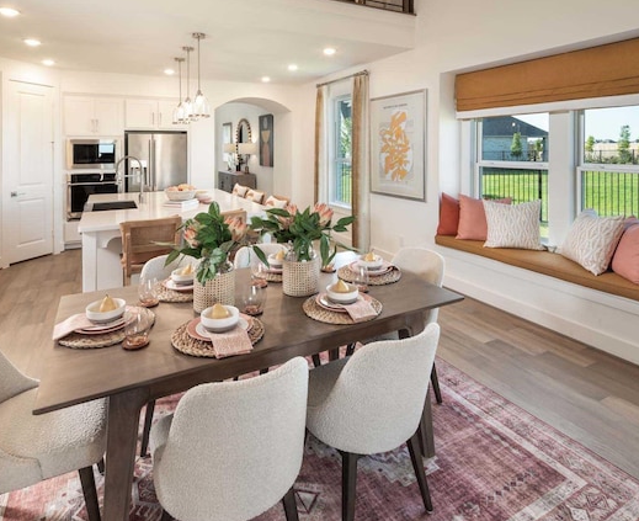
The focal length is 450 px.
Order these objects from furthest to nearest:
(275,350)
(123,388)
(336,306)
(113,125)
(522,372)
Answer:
(113,125)
(522,372)
(336,306)
(275,350)
(123,388)

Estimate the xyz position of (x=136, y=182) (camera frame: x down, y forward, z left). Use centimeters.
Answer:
(-115, 653, 271)

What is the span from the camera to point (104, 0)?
323 cm

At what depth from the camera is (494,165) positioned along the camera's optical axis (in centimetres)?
462

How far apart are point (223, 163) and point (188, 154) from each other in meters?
5.33

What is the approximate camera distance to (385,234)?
18.8 feet

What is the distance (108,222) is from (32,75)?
348 cm

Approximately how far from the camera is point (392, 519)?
1.82 metres

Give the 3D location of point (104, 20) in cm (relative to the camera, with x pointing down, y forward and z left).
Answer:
(-201, 361, 180)

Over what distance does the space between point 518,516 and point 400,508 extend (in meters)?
0.45

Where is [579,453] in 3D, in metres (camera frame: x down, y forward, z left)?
(0.91, 2.21, -1.22)

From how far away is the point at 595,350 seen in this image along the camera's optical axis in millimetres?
3382

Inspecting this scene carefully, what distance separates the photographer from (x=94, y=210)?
4.22m

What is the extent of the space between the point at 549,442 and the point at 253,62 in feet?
16.0

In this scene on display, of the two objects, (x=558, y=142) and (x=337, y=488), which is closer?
(x=337, y=488)

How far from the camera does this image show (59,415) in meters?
1.60

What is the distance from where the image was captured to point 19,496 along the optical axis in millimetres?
1851

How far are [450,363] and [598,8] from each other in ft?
9.04

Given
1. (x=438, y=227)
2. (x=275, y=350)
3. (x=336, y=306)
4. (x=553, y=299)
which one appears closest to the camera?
(x=275, y=350)

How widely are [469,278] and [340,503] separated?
310 centimetres

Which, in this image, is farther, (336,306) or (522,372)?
(522,372)

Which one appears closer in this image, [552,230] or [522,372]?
[522,372]

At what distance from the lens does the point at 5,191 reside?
17.5ft
